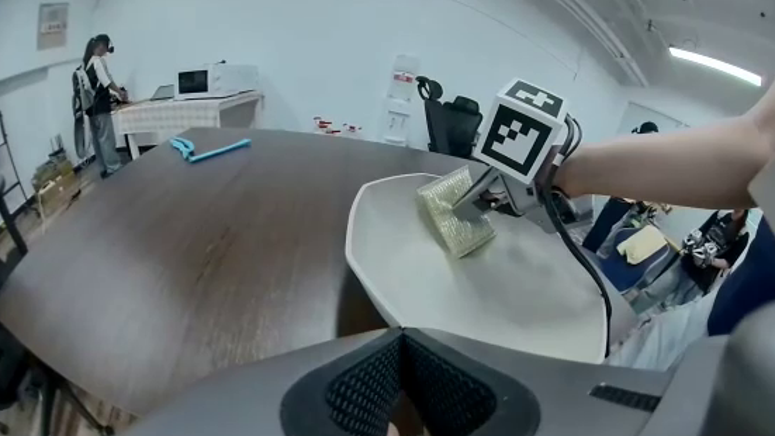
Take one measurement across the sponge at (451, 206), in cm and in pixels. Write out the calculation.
Actual span ≈ 12.4 cm
Opposite edges: (439, 179), (472, 250)
Apparent span = √((472 - 439)² + (250 - 179)²) = 78 px
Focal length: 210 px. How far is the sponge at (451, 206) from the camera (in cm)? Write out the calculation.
Distance from the camera = focal length × actual span / apparent span = 210 × 12.4 / 78 = 33.4 cm
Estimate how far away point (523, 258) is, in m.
0.30
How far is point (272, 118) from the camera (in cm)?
211.6
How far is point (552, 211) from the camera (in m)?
0.21
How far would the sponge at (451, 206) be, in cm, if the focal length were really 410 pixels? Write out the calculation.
Distance from the camera = focal length × actual span / apparent span = 410 × 12.4 / 78 = 65.2 cm
